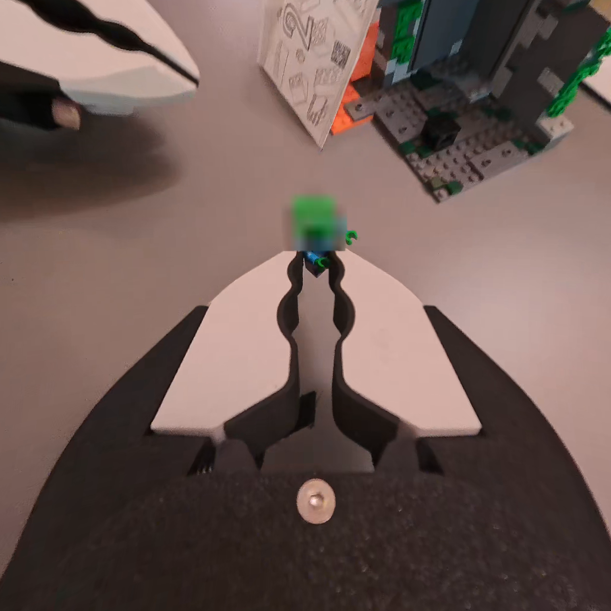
Q: How long would a straight line from the spot at [164, 306] to the spot at [523, 346] be? In centimeters, please. Reply in plain English.
A: It's about 20.1 centimetres.
Q: From where the camera stands, is the spot at [62, 69] or the spot at [230, 57] closer? Reply in plain English.
A: The spot at [62, 69] is the nearer one.
Q: does the spot at [164, 306] exceed 10 centimetres in distance from the camera
A: yes
Q: camera to the spot at [523, 346] distance pls
In centimeters, please. Reply in plain English.
A: Depth: 17.5 centimetres.
Q: depth from camera for the spot at [30, 330]
In centimeters, please. Reply in plain English.
A: Maybe 19.1 centimetres.
